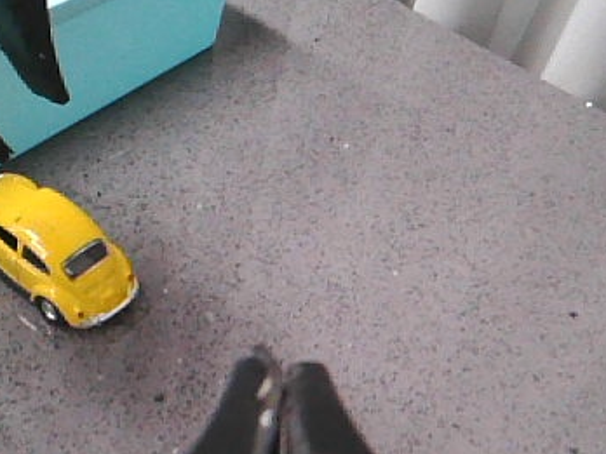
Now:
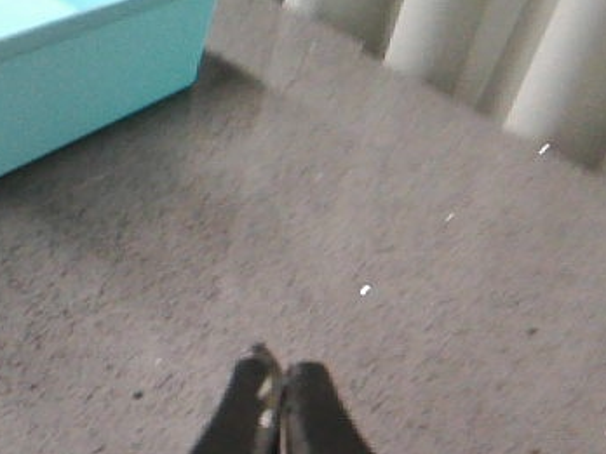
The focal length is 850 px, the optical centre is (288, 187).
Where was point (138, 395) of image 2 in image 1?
[159, 398]
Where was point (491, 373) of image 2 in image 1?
[529, 363]
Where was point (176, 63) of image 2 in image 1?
[195, 26]
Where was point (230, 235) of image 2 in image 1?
[254, 216]
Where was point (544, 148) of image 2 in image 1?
[586, 106]
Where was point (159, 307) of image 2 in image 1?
[181, 299]
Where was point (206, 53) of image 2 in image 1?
[227, 8]
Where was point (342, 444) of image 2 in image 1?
on the gripper
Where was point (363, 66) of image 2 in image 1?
[392, 18]
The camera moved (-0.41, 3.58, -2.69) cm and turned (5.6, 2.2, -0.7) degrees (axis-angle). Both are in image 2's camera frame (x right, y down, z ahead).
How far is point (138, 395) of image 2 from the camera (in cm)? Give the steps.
In image 1: (159, 398)
Lens distortion: small
With the camera's turn undone = (159, 398) rotated by (-5.6, -2.2, 0.7) degrees = (118, 489)
Parallax in y = 489 − 395 = 94 px
Pixels from centre = 489 − 187 = 302 px
Depth = (focal length × move down − pixels from centre × move ahead) ÷ parallax = (850 × 3.58 − 302 × (-2.69)) ÷ 94 = (3043 − (-812.38)) ÷ 94 = 3855.38 ÷ 94 = 41.0 cm
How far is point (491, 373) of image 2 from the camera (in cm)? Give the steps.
In image 1: (529, 363)
Lens distortion: small
With the camera's turn undone = (529, 363) rotated by (-5.6, -2.2, 0.7) degrees = (497, 452)
Parallax in y = 452 − 373 = 79 px
Pixels from centre = 452 − 187 = 265 px
Depth = (focal length × move down − pixels from centre × move ahead) ÷ parallax = (850 × 3.58 − 265 × (-2.69)) ÷ 79 = (3043 − (-712.85)) ÷ 79 = 3755.85 ÷ 79 = 47.5 cm
